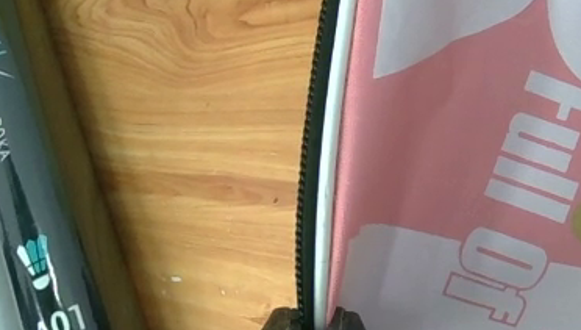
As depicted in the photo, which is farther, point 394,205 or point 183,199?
point 183,199

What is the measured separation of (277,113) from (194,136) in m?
0.06

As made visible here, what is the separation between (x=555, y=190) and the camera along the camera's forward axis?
0.16m

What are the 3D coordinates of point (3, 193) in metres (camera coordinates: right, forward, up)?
(-0.164, 0.390, -0.017)

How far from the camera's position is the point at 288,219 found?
0.34 meters

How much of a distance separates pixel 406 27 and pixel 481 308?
0.231 ft

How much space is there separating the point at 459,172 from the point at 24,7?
381 mm

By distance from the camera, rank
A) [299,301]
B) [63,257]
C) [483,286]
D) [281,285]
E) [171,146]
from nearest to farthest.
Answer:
[299,301]
[483,286]
[281,285]
[63,257]
[171,146]

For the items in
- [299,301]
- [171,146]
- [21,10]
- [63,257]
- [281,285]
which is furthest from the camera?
[21,10]

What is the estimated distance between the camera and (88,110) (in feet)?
1.48

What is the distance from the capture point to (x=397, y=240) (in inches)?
5.68

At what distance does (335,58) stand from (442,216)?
1.77 inches

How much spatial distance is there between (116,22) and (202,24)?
0.263 ft

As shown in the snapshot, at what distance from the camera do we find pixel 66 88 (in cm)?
44.9

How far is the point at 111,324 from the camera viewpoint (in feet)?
1.18

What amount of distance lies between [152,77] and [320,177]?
30.2 centimetres

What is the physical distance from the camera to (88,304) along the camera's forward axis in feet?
1.18

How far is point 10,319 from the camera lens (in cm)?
41.4

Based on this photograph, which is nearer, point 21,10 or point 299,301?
point 299,301

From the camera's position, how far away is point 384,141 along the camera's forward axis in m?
0.14

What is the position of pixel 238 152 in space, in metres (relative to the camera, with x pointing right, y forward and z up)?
(-0.027, 0.363, 0.006)

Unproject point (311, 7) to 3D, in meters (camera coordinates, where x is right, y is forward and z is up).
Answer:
(0.011, 0.340, 0.076)

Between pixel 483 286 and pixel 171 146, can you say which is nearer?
pixel 483 286
